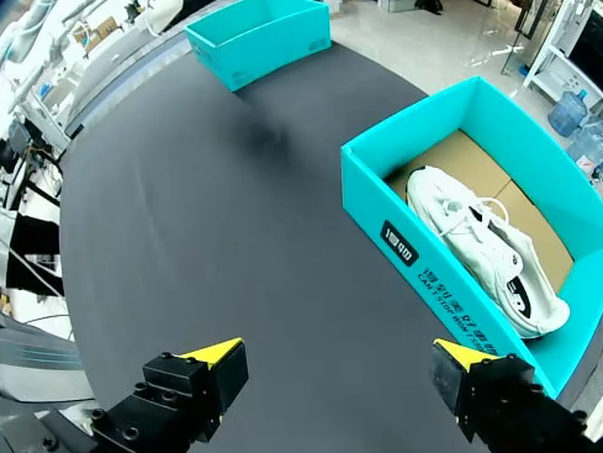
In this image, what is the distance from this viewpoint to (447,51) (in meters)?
1.766

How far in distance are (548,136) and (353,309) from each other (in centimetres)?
40.2

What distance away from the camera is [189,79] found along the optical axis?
0.649 m

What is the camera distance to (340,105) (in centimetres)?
48.5

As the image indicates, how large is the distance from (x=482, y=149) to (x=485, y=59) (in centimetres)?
244.7

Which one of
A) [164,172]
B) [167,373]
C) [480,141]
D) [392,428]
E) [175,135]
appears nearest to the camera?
[167,373]

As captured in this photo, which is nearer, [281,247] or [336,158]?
[281,247]

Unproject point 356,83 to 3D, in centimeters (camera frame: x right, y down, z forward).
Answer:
(11.2, -32.4, 51.0)

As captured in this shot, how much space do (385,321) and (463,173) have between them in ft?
0.935

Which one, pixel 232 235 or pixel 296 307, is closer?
pixel 296 307

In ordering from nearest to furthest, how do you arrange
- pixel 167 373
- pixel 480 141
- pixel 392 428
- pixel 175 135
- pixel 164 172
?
pixel 167 373
pixel 392 428
pixel 480 141
pixel 164 172
pixel 175 135

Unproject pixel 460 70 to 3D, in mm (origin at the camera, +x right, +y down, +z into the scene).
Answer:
(1282, -1392, 1623)

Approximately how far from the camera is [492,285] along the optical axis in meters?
0.233

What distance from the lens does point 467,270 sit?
0.268 m

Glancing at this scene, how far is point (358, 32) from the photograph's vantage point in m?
2.021

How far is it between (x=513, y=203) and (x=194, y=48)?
962mm

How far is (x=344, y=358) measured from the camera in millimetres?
309

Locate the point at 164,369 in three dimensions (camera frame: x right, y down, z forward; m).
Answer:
(-0.047, 0.044, 0.067)

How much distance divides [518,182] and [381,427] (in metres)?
0.473

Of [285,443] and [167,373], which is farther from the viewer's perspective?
[285,443]

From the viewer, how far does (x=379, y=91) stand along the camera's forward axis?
0.491 m

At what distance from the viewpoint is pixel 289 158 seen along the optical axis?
1.469ft

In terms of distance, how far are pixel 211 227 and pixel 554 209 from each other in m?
0.599
